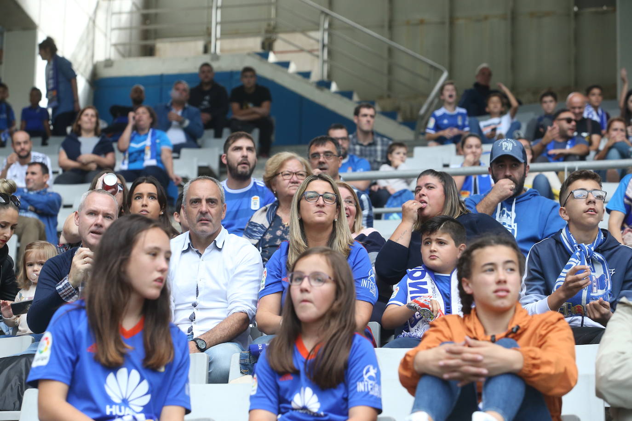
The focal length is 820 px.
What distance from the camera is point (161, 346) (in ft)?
7.91

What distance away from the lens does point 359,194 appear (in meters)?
5.18

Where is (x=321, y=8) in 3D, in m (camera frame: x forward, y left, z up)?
(10.84, -0.07, 2.67)

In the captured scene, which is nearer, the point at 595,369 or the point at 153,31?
the point at 595,369

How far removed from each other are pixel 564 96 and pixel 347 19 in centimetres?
316

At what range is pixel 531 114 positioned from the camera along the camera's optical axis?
9711mm

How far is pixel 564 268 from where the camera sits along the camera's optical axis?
11.8 feet

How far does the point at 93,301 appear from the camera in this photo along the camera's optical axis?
2369mm

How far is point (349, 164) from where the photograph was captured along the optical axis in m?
6.93

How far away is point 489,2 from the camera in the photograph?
1180 centimetres

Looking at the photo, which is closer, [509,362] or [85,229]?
[509,362]

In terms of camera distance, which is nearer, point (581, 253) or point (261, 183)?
point (581, 253)

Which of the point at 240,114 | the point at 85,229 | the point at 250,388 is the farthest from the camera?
the point at 240,114

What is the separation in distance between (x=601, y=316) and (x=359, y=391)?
4.25ft

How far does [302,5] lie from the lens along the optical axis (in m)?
12.0

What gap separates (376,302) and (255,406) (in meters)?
1.13

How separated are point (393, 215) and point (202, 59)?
5.89 meters

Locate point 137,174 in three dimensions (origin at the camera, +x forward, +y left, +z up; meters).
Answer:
(7.09, 1.54, 0.31)

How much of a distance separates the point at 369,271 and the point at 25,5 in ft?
28.0

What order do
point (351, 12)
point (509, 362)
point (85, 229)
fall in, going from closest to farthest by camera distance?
point (509, 362), point (85, 229), point (351, 12)

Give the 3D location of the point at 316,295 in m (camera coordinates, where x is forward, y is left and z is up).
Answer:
(2.58, 0.00, -0.27)

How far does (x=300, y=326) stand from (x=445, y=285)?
104 cm

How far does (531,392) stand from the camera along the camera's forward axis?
241cm
